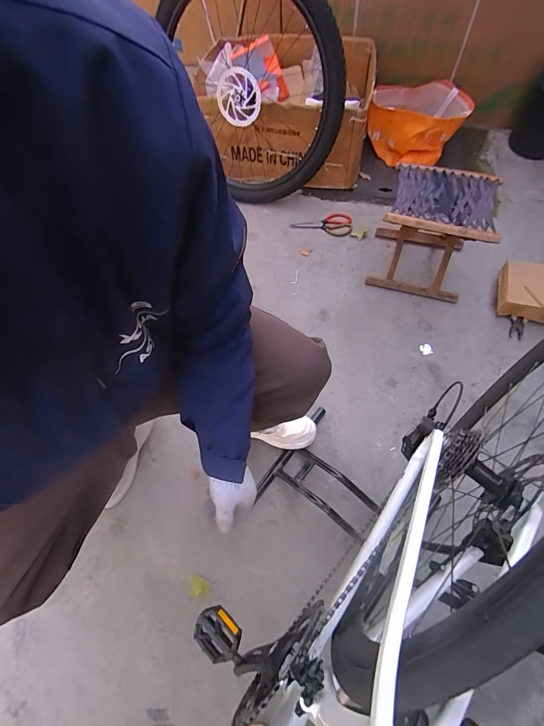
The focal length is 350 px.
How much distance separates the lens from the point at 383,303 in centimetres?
117.1

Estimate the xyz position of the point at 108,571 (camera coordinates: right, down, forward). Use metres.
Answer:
(-0.416, 0.529, 0.890)

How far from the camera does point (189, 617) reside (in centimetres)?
83.4

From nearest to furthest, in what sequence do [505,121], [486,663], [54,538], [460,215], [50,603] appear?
1. [486,663]
2. [54,538]
3. [50,603]
4. [460,215]
5. [505,121]

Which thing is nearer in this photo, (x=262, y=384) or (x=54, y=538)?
(x=262, y=384)

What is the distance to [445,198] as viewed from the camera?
1027mm

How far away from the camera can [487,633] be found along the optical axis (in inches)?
9.78

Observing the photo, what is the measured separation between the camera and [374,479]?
0.933 meters

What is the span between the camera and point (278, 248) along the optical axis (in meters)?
1.318

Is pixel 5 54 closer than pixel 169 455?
Yes

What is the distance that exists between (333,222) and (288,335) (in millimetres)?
918

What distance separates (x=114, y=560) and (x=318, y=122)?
1522 millimetres

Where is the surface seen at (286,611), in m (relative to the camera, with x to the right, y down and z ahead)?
(0.034, 0.576, 0.815)

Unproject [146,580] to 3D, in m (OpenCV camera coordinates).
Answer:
(-0.315, 0.544, 0.879)

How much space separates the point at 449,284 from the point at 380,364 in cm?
37.5

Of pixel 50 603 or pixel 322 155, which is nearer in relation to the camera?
pixel 50 603

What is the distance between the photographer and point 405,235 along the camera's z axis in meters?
1.242

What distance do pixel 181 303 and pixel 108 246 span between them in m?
0.099

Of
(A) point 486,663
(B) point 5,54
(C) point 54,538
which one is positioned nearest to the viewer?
(B) point 5,54

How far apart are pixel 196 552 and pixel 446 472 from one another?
675mm

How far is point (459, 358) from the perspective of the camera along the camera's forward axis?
1.072 meters

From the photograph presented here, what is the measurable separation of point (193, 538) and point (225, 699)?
33.0 centimetres

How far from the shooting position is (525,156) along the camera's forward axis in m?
1.284
